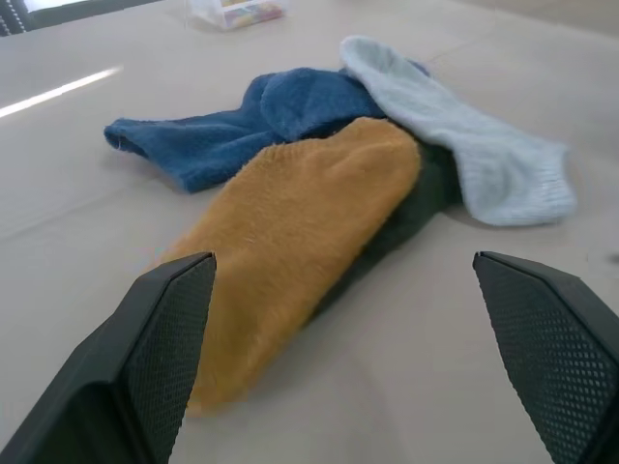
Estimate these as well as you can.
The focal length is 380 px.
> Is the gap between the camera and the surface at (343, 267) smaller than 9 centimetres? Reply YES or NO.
NO.
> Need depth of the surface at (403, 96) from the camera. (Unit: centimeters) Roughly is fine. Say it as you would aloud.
Twenty-four centimetres.
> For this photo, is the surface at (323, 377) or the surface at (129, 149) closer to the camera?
The surface at (323, 377).
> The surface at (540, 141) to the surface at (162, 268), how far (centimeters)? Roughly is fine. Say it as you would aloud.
Twenty-two centimetres.
